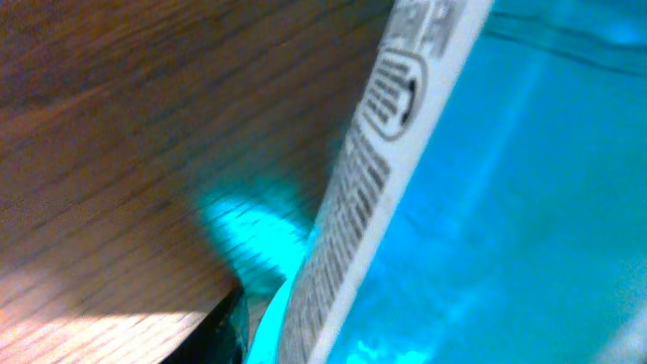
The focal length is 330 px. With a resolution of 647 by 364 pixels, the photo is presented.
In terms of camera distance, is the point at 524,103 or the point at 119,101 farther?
the point at 524,103

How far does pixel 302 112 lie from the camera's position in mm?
77

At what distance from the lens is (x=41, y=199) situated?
66mm

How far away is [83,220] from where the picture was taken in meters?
0.071

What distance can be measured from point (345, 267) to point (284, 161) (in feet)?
0.112

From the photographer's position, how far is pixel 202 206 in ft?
0.261

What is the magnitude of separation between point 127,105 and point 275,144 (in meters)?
0.031

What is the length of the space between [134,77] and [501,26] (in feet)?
0.270

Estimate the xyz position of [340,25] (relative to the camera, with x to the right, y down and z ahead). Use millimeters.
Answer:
(4, -33, 70)

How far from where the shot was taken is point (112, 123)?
0.064 m

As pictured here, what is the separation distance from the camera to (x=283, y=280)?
100 mm

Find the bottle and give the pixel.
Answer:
[526, 202]

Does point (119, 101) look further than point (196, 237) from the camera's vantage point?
No

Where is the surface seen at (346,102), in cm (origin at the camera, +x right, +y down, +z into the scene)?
(0.6, -1.9, 7.9)

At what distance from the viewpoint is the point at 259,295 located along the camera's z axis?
0.265ft

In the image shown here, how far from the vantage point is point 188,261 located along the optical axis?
8.6 centimetres

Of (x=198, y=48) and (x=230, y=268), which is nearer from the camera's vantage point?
(x=198, y=48)

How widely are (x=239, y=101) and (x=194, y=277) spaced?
50mm
